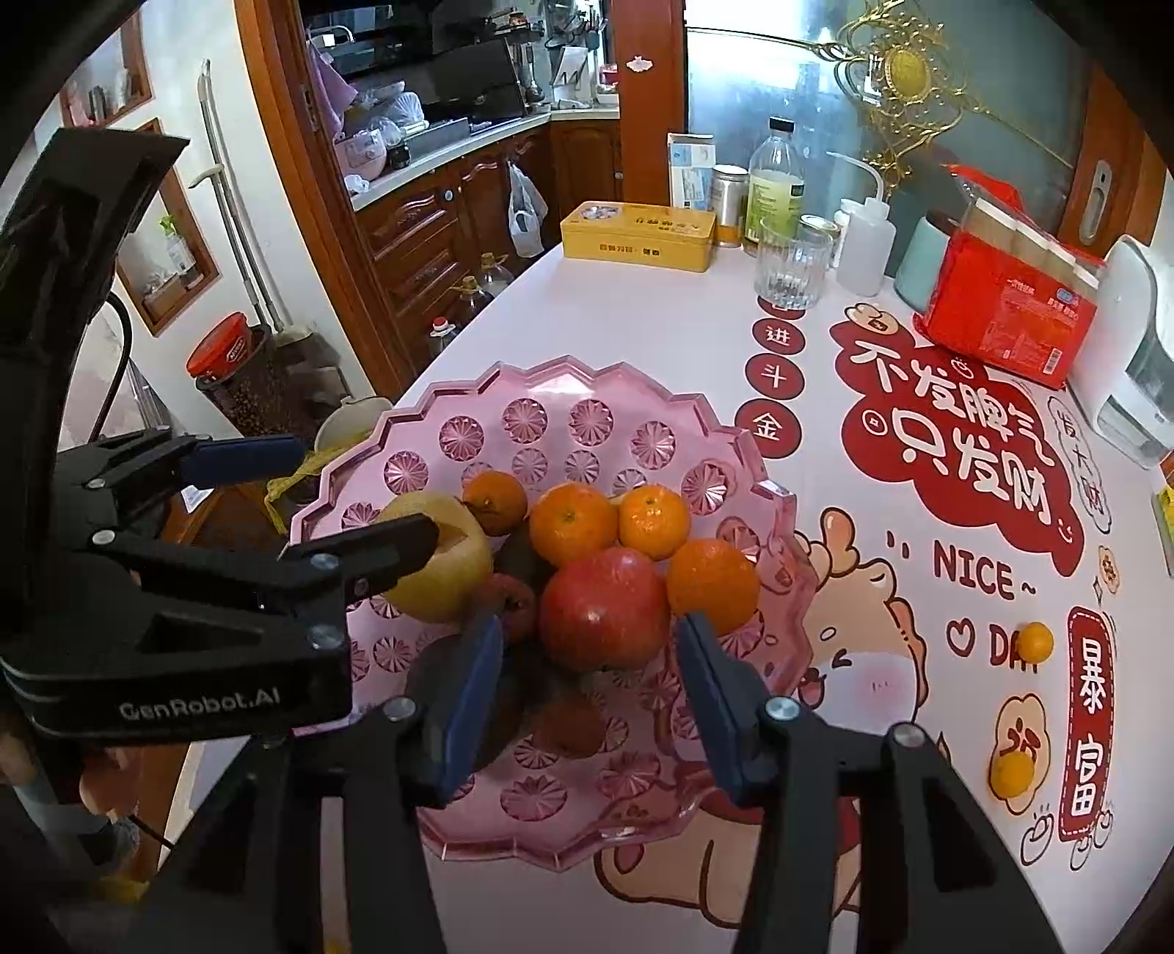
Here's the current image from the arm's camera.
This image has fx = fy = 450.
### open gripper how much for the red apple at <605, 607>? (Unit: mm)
58

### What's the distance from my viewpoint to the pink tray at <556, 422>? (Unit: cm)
28.6

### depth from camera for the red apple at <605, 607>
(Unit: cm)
19.1

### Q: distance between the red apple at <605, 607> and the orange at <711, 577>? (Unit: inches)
1.9

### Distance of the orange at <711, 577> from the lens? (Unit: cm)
18.5

